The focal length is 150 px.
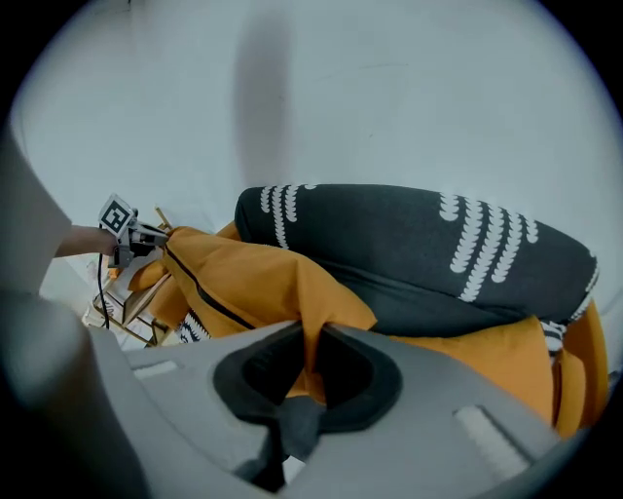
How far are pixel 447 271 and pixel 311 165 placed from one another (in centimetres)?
49.9

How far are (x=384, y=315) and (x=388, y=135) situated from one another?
471mm

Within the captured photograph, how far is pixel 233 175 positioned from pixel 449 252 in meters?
0.880

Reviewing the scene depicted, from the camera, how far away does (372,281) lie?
0.441 meters

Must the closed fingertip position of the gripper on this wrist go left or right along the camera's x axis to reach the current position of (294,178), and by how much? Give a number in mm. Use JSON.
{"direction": "left", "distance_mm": 56}

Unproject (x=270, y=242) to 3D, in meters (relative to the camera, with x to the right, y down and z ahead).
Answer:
(-0.186, -0.028, 0.635)

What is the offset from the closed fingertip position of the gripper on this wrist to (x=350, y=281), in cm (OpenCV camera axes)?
(13.5, 5.5, 36.8)

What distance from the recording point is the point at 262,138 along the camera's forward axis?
0.433 meters

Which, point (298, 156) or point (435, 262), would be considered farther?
point (298, 156)

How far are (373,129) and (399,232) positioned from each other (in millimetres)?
264

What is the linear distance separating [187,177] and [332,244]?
1.221 metres

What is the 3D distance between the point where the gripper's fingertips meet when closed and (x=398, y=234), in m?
0.346

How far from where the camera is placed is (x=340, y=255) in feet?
1.553

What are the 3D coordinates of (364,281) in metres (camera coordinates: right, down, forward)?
(0.168, 0.105, 0.455)

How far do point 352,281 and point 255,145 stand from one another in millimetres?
599

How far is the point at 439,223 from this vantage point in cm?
28.4

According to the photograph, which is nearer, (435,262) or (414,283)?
(435,262)

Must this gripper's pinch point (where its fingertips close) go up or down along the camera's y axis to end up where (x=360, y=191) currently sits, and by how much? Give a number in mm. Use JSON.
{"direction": "up", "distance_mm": 209}

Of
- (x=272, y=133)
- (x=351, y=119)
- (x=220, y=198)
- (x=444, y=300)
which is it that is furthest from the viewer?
(x=220, y=198)

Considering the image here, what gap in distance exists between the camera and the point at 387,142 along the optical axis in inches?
11.26

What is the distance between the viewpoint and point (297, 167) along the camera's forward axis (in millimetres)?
453

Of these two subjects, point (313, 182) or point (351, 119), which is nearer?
point (351, 119)

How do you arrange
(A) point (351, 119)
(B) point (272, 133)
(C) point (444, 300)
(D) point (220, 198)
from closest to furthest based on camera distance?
(A) point (351, 119) → (C) point (444, 300) → (B) point (272, 133) → (D) point (220, 198)

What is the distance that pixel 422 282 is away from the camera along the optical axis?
359 mm

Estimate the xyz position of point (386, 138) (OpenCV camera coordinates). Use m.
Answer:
(0.177, -0.261, 0.281)

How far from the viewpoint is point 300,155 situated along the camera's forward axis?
420mm

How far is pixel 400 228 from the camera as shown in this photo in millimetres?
341
